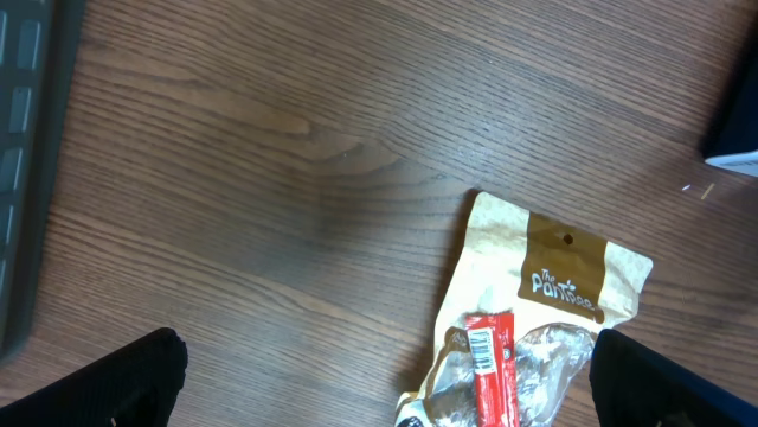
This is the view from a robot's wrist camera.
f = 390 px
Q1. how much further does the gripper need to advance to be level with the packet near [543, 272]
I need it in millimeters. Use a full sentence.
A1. Depth-wise, along the approach, the packet near [543, 272] lies in front of the fingers by 149 mm.

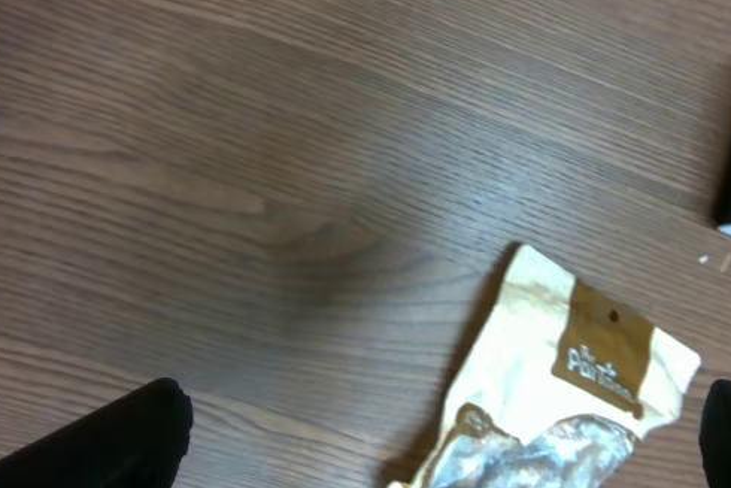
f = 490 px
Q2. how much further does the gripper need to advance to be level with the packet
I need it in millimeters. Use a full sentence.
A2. Depth-wise, along the approach, the packet lies in front of the fingers by 148 mm.

